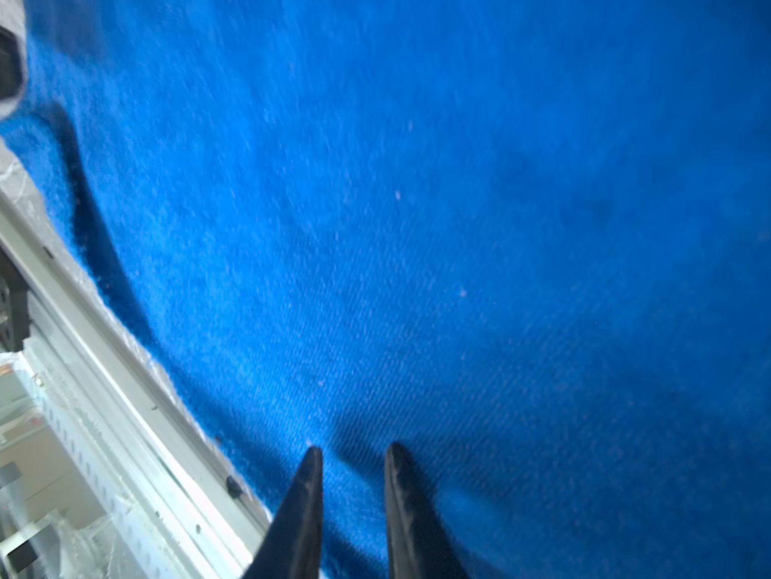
What is the distance that the fingertips are from the blue cloth at pixel (x=473, y=215)? Distance from the fingertips to the blue cloth at pixel (x=473, y=215): 7.1 cm.
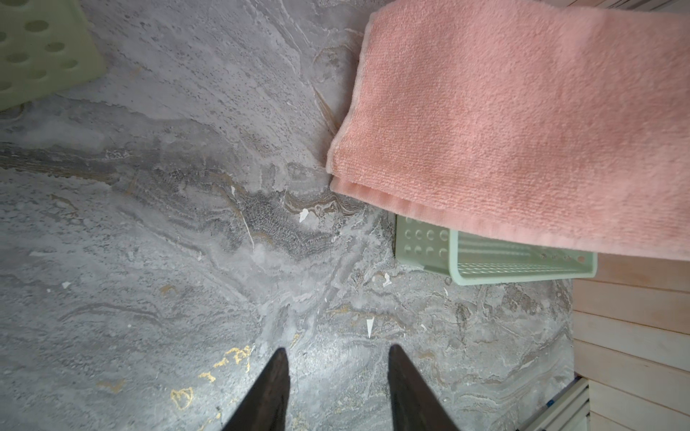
What is the distance that the fingertips are from the pale green basket at pixel (x=454, y=256)? Distance from the fingertips to the pale green basket at pixel (x=454, y=256): 15.1 cm.
